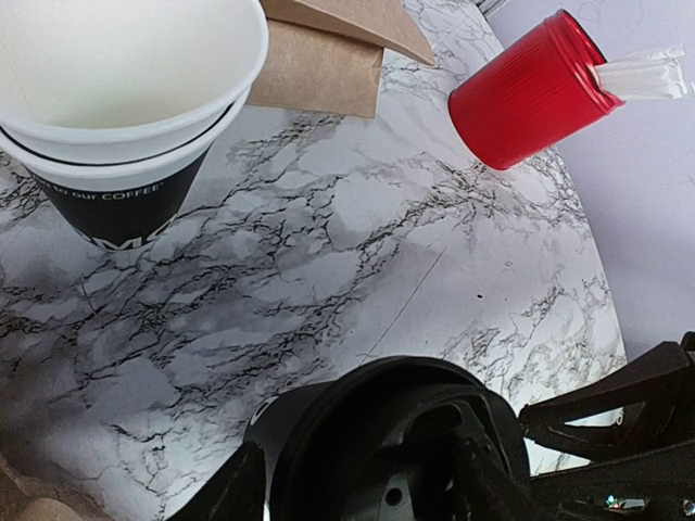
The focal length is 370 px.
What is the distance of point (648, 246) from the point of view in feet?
1.401

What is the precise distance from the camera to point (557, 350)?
1.106 feet

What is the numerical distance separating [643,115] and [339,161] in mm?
489

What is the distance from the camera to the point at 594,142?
465 mm

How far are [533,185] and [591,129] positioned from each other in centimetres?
20.9

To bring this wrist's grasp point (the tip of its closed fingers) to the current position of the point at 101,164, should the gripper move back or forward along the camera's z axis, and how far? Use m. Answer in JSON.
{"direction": "back", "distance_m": 0.020}

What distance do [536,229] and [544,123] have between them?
0.128m

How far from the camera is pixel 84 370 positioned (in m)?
0.141

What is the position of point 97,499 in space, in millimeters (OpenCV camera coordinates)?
(-127, 114, 125)

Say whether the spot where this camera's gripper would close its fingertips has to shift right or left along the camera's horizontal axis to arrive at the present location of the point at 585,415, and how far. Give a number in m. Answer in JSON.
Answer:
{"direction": "right", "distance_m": 0.093}

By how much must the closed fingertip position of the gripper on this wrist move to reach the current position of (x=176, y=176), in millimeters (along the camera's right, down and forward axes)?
(-57, -82, 11)

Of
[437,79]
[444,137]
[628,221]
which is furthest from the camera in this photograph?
[628,221]

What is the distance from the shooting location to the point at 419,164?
29.6 cm

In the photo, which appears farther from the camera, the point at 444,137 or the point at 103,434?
the point at 444,137

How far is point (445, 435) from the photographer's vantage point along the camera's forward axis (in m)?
0.089

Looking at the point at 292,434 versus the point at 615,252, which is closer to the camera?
the point at 292,434

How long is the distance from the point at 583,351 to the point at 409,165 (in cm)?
30.1

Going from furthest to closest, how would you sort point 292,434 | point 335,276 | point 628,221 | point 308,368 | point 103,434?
point 628,221, point 335,276, point 308,368, point 103,434, point 292,434

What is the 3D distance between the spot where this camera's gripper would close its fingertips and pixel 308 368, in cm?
11.3

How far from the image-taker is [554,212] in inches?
15.97

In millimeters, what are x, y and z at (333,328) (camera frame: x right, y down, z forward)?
(-12, 36, 217)

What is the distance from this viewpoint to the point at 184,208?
0.189 metres

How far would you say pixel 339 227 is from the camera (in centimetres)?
23.8

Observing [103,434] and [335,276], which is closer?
[103,434]

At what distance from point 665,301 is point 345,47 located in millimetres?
552

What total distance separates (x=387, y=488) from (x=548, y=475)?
6.2 centimetres

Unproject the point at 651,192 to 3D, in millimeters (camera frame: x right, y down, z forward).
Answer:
(437, -110, 410)
